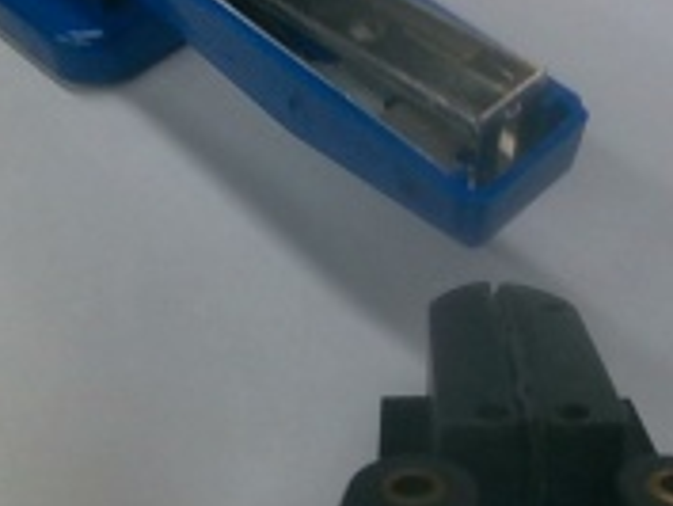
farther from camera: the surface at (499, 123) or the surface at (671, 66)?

surface at (671, 66)

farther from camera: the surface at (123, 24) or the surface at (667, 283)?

surface at (123, 24)

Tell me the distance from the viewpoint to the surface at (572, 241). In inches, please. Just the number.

5.6

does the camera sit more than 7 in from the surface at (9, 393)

no

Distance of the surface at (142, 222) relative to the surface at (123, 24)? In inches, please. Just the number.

1.5

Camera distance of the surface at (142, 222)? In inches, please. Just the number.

5.8

